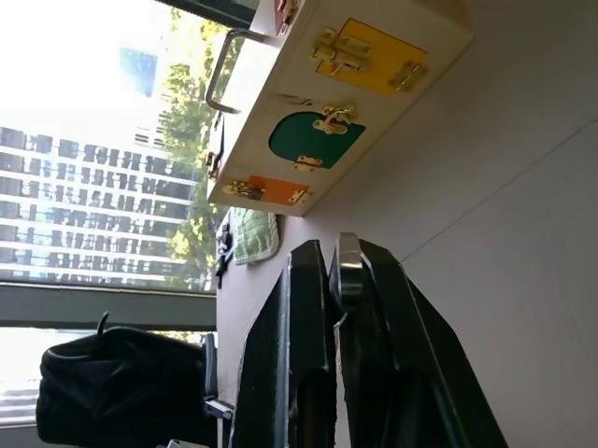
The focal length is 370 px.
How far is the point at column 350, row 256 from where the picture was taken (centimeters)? 7 cm
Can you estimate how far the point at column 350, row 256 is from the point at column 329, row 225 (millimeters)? 337 mm
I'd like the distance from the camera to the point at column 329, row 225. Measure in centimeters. 41 cm
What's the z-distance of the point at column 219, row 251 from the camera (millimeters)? 798 mm
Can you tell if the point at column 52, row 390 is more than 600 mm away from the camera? yes
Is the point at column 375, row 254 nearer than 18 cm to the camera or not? yes
